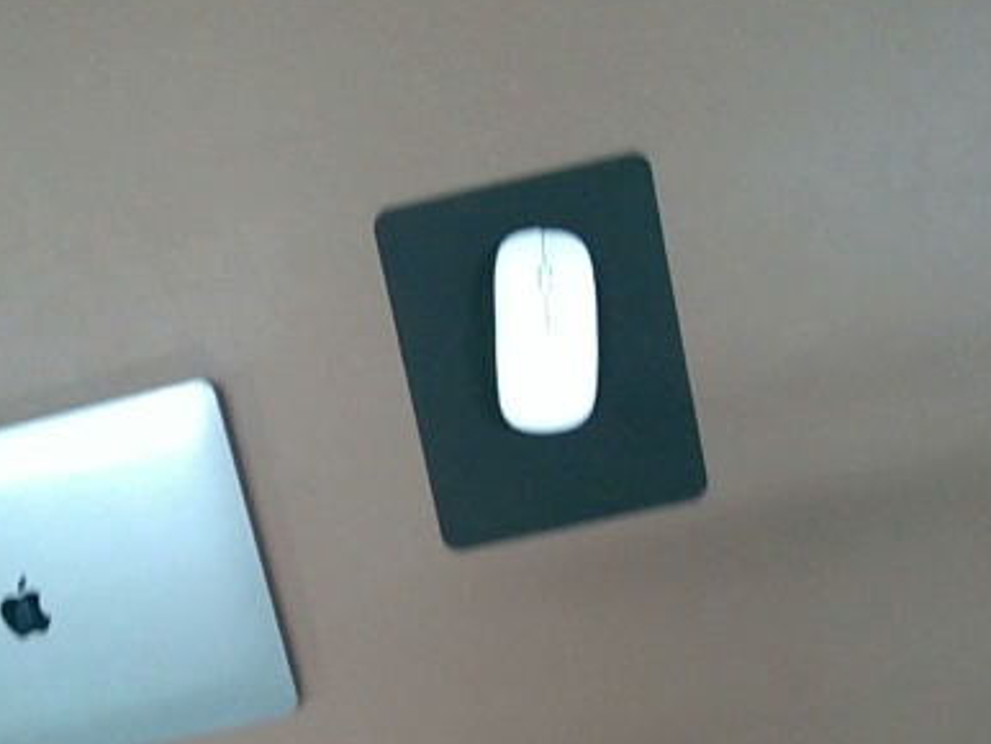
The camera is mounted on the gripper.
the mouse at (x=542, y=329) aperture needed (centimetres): 5.9
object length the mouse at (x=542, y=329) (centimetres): 11.7
